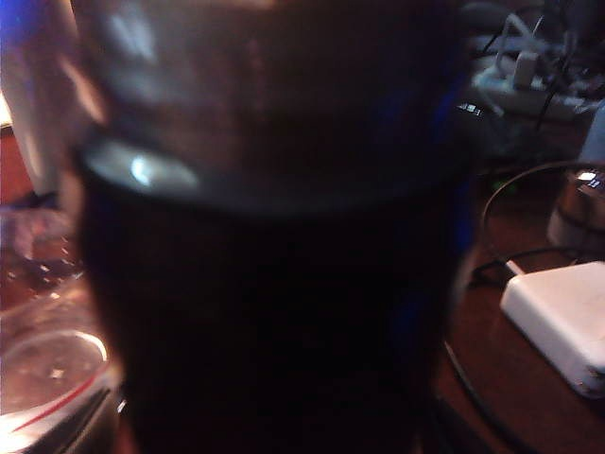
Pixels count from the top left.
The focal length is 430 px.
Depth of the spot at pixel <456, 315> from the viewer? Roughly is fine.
29 centimeters.
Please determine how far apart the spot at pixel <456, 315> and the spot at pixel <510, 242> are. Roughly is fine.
11 centimeters.
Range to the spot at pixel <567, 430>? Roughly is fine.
22 centimeters.
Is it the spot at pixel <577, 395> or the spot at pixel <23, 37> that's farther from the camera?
The spot at pixel <23, 37>.
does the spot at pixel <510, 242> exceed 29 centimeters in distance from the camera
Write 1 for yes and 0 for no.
1
